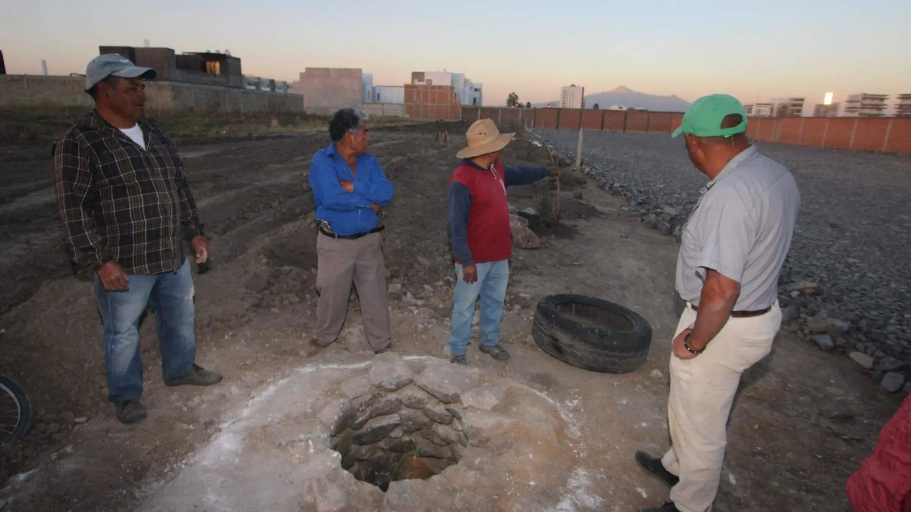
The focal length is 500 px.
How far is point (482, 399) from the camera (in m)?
3.46
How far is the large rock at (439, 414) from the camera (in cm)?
362.9
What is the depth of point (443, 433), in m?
3.69
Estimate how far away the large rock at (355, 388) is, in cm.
353.1
